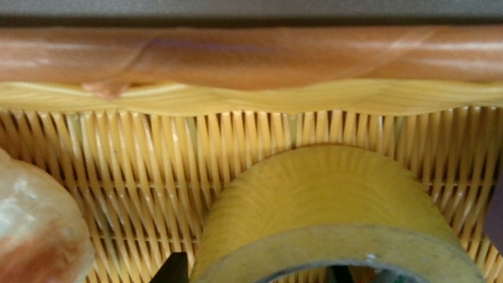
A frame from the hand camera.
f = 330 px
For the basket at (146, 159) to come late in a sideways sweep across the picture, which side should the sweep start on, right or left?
right

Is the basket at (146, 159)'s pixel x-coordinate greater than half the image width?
no

